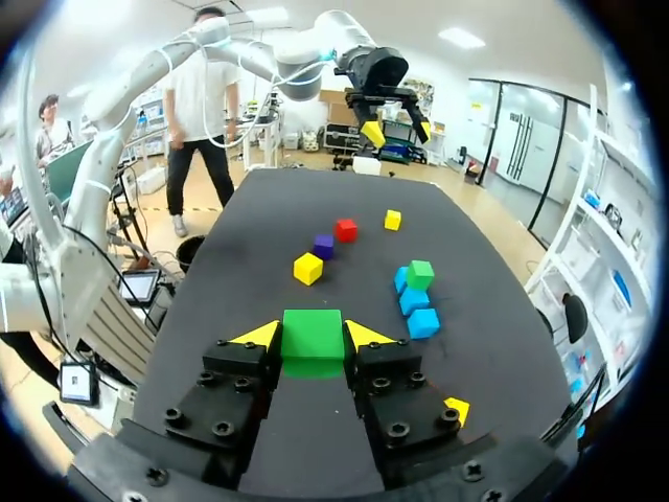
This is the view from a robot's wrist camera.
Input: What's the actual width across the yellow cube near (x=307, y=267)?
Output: ~4.3 cm
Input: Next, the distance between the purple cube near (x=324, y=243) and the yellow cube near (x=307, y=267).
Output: ~6.3 cm
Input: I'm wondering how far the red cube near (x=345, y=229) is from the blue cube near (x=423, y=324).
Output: ~21.8 cm
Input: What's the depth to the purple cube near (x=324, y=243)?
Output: ~35.5 cm
